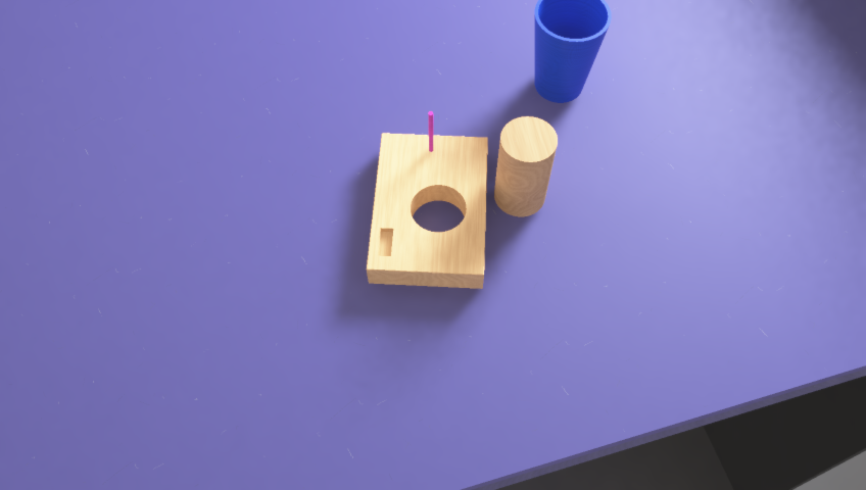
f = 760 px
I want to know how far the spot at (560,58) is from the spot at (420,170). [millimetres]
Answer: 157
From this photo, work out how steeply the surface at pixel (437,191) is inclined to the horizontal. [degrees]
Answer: 90
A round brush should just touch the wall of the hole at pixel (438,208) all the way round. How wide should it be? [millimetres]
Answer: 47
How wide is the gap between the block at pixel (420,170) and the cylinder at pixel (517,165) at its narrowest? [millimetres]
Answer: 8
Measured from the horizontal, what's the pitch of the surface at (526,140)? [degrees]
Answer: 0
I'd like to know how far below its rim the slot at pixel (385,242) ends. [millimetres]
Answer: 6
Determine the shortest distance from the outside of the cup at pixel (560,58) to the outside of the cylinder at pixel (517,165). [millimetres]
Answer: 80
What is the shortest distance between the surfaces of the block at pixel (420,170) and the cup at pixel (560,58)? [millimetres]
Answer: 84
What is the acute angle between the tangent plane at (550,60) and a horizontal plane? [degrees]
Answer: 84
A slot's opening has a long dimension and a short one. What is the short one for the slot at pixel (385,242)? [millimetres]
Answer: 11
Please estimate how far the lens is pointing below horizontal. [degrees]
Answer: 60
